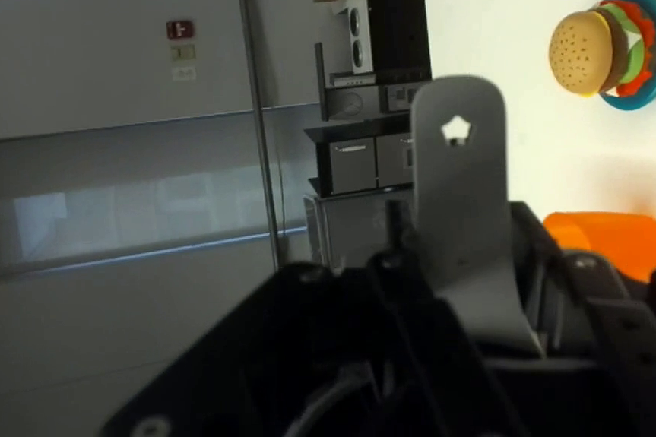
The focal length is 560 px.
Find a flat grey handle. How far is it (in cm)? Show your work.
Location: (461, 194)
Opposite edges: (443, 78), (486, 342)
Apparent span = sqrt((486 - 443)^2 + (342 - 78)^2) = 267 px
Actual span: about 6.8 cm
Depth = focal length * actual span / apparent span = 560 * 6.8 / 267 = 14.3 cm
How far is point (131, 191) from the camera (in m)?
3.156
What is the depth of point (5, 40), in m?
2.877
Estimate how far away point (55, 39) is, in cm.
292.4
